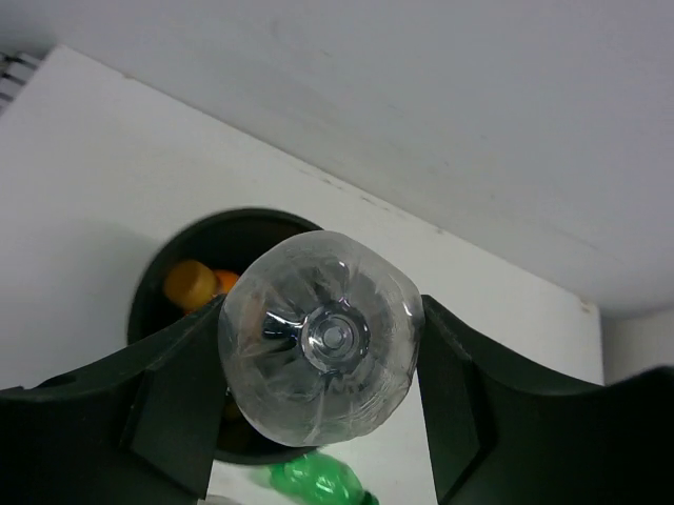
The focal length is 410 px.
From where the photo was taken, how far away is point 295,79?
0.524 m

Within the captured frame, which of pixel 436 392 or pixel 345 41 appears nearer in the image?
pixel 436 392

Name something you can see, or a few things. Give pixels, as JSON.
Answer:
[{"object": "clear bottle", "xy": [321, 337]}]

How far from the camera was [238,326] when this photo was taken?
0.431 ft

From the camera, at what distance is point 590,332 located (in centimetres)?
85.6

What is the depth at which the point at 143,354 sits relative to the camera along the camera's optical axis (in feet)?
0.300

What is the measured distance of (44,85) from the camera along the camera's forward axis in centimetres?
52.5

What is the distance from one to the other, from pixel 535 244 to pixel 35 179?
30.05 inches

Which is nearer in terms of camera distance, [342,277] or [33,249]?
[342,277]

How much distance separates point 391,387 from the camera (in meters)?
0.131

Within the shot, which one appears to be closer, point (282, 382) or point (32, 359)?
point (282, 382)

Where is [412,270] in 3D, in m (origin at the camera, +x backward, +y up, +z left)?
(-0.696, -0.021, -0.122)

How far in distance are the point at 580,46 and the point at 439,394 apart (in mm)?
455

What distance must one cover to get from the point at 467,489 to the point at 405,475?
56.0cm

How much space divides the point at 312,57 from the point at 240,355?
1.482ft

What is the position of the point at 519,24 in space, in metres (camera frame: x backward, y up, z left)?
(-0.408, 0.234, -0.180)

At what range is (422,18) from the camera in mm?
422

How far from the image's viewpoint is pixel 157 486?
8.6 cm
